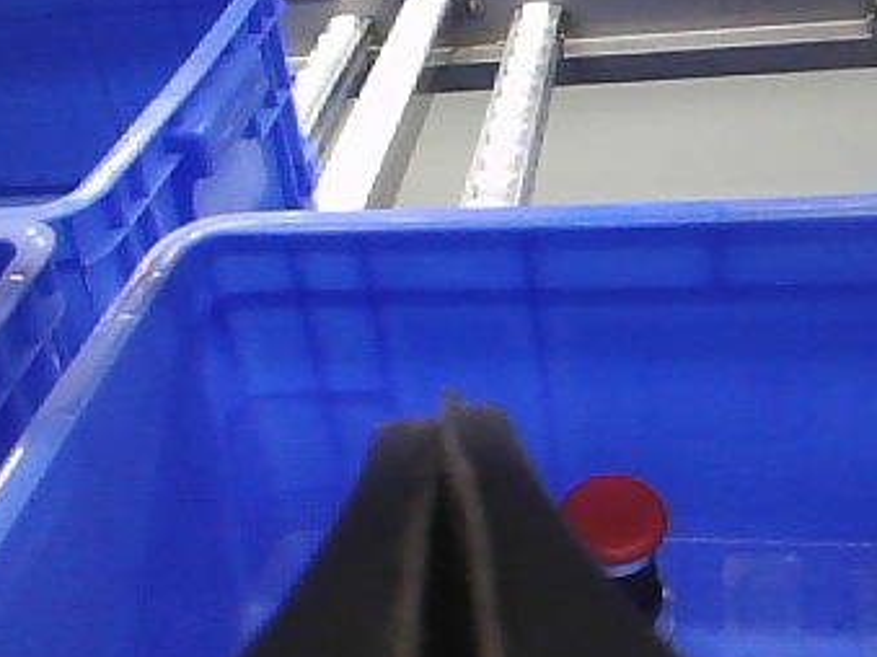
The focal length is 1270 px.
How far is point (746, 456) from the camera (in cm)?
50.8
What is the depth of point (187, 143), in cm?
63.1
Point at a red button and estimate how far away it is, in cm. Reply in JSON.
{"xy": [617, 516], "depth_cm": 45.4}
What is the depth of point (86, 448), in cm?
41.4
